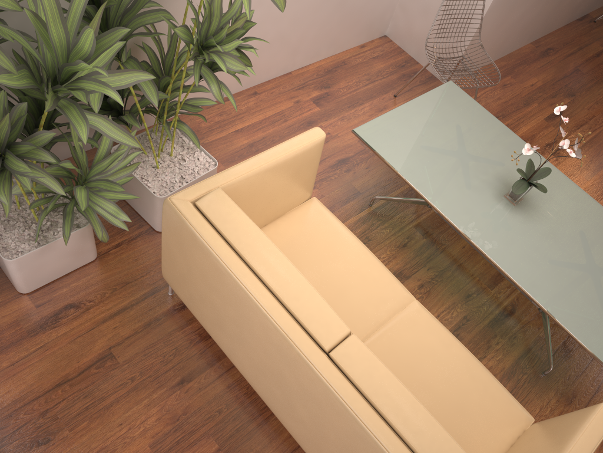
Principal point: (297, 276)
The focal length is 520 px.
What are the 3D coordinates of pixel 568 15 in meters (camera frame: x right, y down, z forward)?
(2.66, -2.57, 5.11)

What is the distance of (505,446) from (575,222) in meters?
1.37

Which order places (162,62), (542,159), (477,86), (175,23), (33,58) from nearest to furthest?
(33,58) < (162,62) < (175,23) < (542,159) < (477,86)

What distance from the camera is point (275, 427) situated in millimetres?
2487

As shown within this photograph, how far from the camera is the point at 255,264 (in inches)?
77.4

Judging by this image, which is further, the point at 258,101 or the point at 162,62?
the point at 258,101

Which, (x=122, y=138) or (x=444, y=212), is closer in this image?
(x=122, y=138)

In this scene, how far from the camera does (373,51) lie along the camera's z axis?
430cm

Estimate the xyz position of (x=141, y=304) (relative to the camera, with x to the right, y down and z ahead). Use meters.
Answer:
(-0.81, 0.14, 2.67)

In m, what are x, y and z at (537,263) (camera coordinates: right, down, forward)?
(1.23, -0.07, 2.65)

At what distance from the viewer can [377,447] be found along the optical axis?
5.72ft

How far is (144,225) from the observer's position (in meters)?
2.93

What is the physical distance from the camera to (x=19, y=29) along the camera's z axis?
230 cm

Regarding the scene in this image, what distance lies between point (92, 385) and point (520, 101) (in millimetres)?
3982

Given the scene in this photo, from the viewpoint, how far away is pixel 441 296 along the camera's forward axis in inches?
123

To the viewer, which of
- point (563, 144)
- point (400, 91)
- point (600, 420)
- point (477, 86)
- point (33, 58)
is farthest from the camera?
point (400, 91)

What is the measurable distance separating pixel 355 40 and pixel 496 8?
1069 millimetres

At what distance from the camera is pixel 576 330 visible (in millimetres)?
2477

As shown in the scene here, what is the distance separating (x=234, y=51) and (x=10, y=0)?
1003 millimetres

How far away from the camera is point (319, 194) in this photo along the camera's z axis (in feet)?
10.9

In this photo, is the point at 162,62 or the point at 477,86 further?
the point at 477,86

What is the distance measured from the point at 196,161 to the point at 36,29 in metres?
1.46

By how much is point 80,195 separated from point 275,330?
1.03 meters
